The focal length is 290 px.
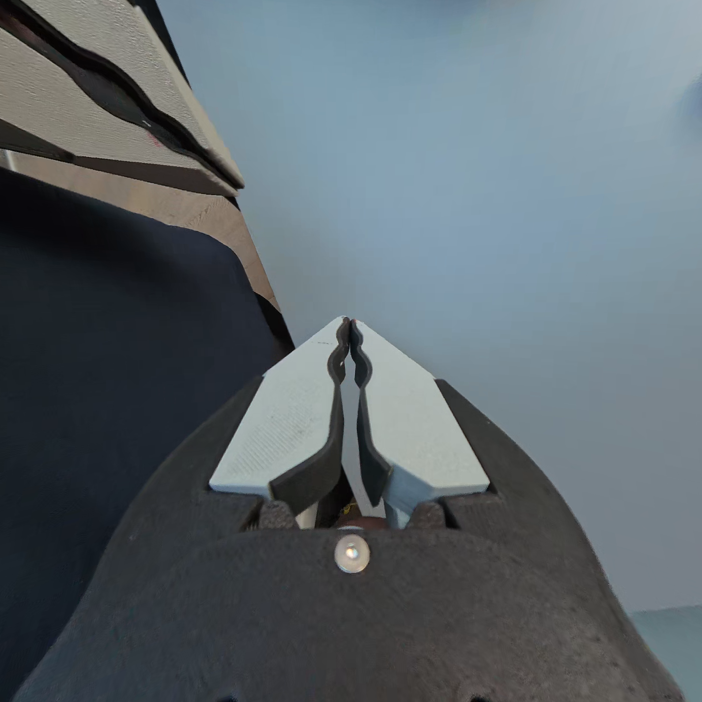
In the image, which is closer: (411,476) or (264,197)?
(411,476)

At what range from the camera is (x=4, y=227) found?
0.136 m

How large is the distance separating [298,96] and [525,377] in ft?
0.914

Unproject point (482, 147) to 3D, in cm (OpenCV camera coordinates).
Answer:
(8.7, -13.5, 19.6)

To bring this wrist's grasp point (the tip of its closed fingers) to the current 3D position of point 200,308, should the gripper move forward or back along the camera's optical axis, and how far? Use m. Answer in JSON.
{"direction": "forward", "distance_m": 0.048}

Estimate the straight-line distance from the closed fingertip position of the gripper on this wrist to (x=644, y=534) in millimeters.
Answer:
206

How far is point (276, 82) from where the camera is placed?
9.78 inches

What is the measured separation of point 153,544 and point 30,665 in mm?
126

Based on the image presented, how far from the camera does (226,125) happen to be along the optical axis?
267 millimetres

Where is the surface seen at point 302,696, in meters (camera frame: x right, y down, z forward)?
(-0.006, 0.043, 0.036)

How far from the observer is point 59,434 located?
124 mm

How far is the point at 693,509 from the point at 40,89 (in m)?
0.342

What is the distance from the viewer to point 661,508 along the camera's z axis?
0.165 meters

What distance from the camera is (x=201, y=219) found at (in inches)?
50.00

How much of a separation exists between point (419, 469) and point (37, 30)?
7.07 inches

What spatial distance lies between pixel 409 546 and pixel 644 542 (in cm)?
21.0

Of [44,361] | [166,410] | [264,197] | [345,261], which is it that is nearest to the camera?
[44,361]

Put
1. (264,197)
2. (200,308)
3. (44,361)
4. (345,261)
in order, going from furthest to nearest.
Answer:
1. (264,197)
2. (345,261)
3. (200,308)
4. (44,361)

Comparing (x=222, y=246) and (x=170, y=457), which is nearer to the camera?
(x=170, y=457)

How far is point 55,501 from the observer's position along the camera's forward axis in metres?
0.116

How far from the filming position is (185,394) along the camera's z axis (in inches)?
6.83

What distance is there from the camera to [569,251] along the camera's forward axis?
18.0 cm

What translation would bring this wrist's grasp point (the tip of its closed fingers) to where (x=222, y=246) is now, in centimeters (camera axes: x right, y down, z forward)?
(-11.8, -8.2, 11.8)

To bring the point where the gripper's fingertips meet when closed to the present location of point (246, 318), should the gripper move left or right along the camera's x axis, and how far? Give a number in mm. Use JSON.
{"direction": "left", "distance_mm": 83}

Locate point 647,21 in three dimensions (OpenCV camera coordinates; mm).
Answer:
(167, -185, 166)

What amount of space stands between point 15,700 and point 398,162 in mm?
266
